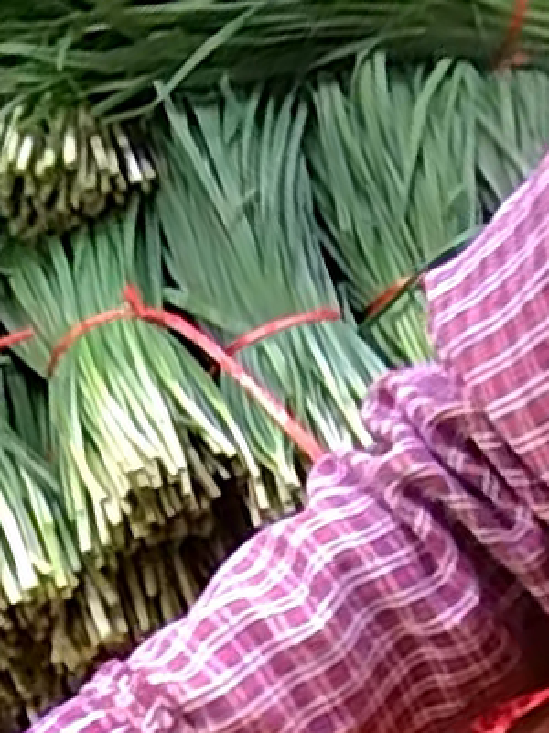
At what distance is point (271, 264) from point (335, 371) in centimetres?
7.8

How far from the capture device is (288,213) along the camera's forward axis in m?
0.73

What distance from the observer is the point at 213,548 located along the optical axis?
72.1 centimetres

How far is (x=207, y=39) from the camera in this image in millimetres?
752

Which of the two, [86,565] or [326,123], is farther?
[326,123]

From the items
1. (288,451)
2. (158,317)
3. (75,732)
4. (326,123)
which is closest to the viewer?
(75,732)

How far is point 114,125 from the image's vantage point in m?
0.76

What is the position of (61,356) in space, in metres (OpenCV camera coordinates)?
(-0.128, -0.006, 0.706)

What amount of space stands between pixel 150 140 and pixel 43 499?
9.86 inches

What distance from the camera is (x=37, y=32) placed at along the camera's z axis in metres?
0.74

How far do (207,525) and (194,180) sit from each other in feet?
0.72

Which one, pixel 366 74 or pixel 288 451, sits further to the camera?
pixel 366 74

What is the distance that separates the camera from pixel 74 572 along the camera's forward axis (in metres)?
0.65

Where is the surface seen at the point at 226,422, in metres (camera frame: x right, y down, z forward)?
(-0.028, 0.032, 0.684)

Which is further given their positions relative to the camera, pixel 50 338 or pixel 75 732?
pixel 50 338

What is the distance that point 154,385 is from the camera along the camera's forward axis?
65.5 cm

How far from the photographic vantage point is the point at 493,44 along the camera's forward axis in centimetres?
84.8

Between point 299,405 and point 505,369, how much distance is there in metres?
0.34

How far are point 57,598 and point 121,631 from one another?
0.04 metres

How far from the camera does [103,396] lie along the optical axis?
0.66 m

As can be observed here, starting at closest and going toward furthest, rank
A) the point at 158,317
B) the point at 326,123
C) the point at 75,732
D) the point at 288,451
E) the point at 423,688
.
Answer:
1. the point at 75,732
2. the point at 423,688
3. the point at 288,451
4. the point at 158,317
5. the point at 326,123

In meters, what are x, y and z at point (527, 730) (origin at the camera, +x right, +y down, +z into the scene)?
(0.089, 0.127, 0.412)

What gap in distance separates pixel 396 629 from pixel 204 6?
20.42 inches
